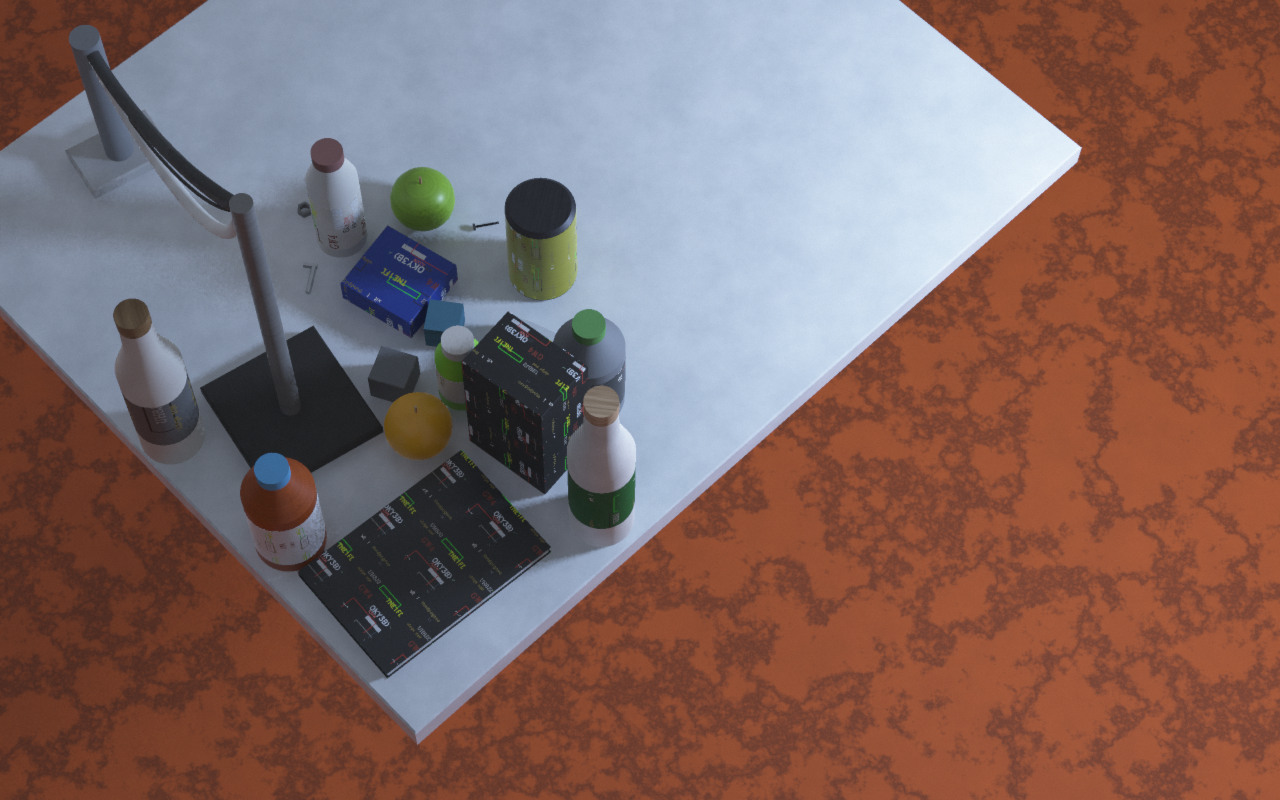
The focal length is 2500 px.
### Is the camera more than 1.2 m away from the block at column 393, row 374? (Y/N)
Y

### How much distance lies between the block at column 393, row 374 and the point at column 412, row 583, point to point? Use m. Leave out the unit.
0.20

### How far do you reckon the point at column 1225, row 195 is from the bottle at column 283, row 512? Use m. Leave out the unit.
1.62

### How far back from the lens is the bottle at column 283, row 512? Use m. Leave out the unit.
2.16

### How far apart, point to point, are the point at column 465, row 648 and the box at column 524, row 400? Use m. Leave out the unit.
0.24

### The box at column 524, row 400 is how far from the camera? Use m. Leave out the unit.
2.16

